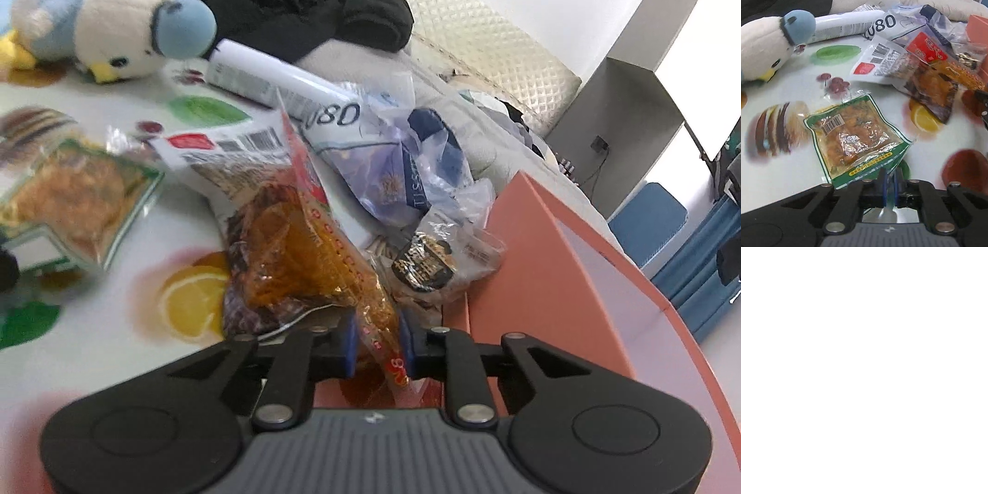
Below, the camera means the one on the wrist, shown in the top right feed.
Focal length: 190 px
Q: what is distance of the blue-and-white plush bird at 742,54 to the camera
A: The blue-and-white plush bird at 742,54 is at a depth of 22.5 cm.
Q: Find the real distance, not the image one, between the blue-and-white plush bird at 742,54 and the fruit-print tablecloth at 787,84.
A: From the blue-and-white plush bird at 742,54 to the fruit-print tablecloth at 787,84 it is 9.7 cm.
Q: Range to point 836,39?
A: From the viewpoint of this photo, point 836,39 is 40.6 cm away.
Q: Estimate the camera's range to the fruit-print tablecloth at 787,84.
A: From where the picture was taken, the fruit-print tablecloth at 787,84 is about 29.4 cm away.
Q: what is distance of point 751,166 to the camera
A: Seen from the camera, point 751,166 lies at a depth of 19.3 cm.
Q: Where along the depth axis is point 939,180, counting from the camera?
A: Point 939,180 appears at a camera distance of 18.7 cm.
